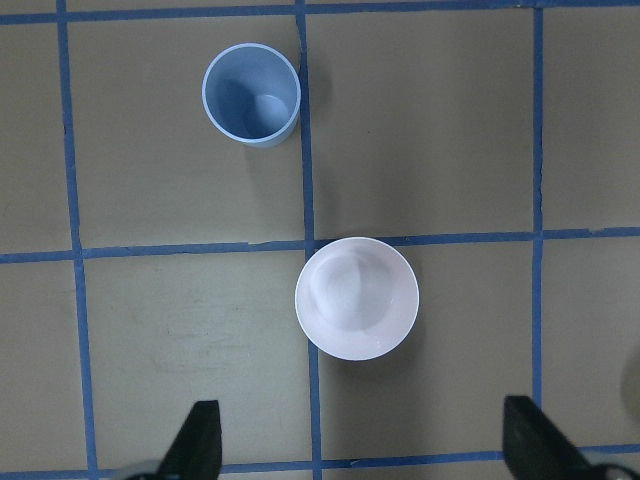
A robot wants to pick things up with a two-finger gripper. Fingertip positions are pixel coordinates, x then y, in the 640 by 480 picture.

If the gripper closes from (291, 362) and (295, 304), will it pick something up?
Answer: No

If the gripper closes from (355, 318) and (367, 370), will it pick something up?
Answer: Yes

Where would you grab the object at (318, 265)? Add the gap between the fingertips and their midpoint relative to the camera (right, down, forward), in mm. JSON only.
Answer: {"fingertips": [[321, 363], [328, 305]], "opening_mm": 60, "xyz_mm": [2, 94, 470]}

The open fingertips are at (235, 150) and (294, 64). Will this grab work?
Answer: Yes

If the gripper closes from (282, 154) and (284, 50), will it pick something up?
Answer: Yes

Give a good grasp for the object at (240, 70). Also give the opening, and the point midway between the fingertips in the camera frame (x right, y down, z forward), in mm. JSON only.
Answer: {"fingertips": [[209, 126], [302, 77]], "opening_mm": 90, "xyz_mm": [-57, -121, 399]}

